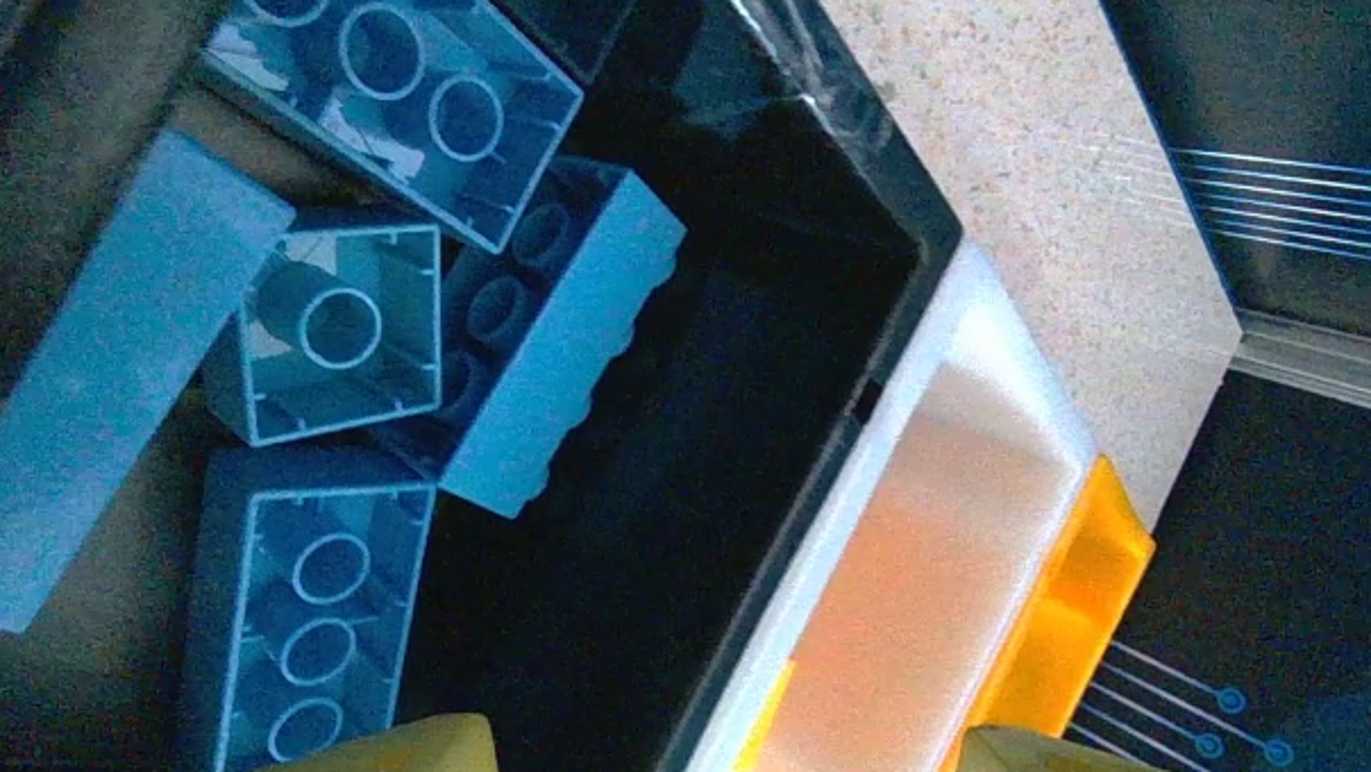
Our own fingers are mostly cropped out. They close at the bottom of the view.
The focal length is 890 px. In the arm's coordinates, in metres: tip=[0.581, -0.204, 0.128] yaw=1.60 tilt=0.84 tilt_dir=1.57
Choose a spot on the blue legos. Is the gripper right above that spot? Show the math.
Blue legos: at (352, 332)
Going straight down, the gripper lands at: (357, 495)
Error right in the picture ≈ 0.007 m
Error up in the picture ≈ 0.026 m
Picture right, in the arm's axes = (cos(yaw), sin(yaw)) = (cos(1.60), sin(1.60)) = (-0.029, 1.000)
Picture up, in the arm's axes = (-sin(yaw), cos(yaw)) = (-1.000, -0.029)
Move = error right × picture right + error up × picture up = 0.007 × (-0.029, 1.000) + 0.026 × (-1.000, -0.029) = (-0.026, 0.006) m
New position = tip + move = (0.581, -0.204) + (-0.026, 0.006) = (0.555, -0.198) m
Distance to move = √((-0.026)² + 0.006²) = 0.027 m
Lined up (within 0.02 m)? 0.027 ≥ 0.02, so no
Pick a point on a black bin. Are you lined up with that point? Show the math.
Black bin: at (725, 409)
Going straight down, the gripper lands at: (357, 495)
Error right in the picture ≈ 0.056 m
Error up in the picture ≈ 0.005 m
Picture right, in the arm's axes = (cos(yaw), sin(yaw)) = (cos(1.60), sin(1.60)) = (-0.029, 1.000)
Picture up, in the arm's axes = (-sin(yaw), cos(yaw)) = (-1.000, -0.029)
Move = error right × picture right + error up × picture up = 0.056 × (-0.029, 1.000) + 0.005 × (-1.000, -0.029) = (-0.007, 0.056) m
New position = tip + move = (0.581, -0.204) + (-0.007, 0.056) = (0.574, -0.148) m
Distance to move = √((-0.007)² + 0.056²) = 0.056 m
Lined up (within 0.02 m)? 0.056 ≥ 0.02, so no
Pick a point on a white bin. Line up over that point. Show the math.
White bin: at (952, 557)
Going straight down, the gripper lands at: (357, 495)
Error right in the picture ≈ 0.137 m
Error up in the picture ≈ -0.067 m
Picture right, in the arm's axes = (cos(yaw), sin(yaw)) = (cos(1.60), sin(1.60)) = (-0.029, 1.000)
Picture up, in the arm's axes = (-sin(yaw), cos(yaw)) = (-1.000, -0.029)
Move = error right × picture right + error up × picture up = 0.137 × (-0.029, 1.000) + (-0.067) × (-1.000, -0.029) = (0.063, 0.139) m
New position = tip + move = (0.581, -0.204) + (0.063, 0.139) = (0.644, -0.065) m
Distance to move = √(0.063² + 0.139²) = 0.153 m
Lined up already (within 0.02 m)? 0.153 ≥ 0.02, so no
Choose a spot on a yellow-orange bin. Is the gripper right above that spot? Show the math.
Yellow-orange bin: at (1077, 614)
Going straight down, the gripper lands at: (357, 495)
Error right in the picture ≈ 0.236 m
Error up in the picture ≈ -0.143 m
Picture right, in the arm's axes = (cos(yaw), sin(yaw)) = (cos(1.60), sin(1.60)) = (-0.029, 1.000)
Picture up, in the arm's axes = (-sin(yaw), cos(yaw)) = (-1.000, -0.029)
Move = error right × picture right + error up × picture up = 0.236 × (-0.029, 1.000) + (-0.143) × (-1.000, -0.029) = (0.136, 0.240) m
New position = tip + move = (0.581, -0.204) + (0.136, 0.240) = (0.717, 0.036) m
Distance to move = √(0.136² + 0.240²) = 0.276 m
Lined up (within 0.02 m)? 0.276 ≥ 0.02, so no
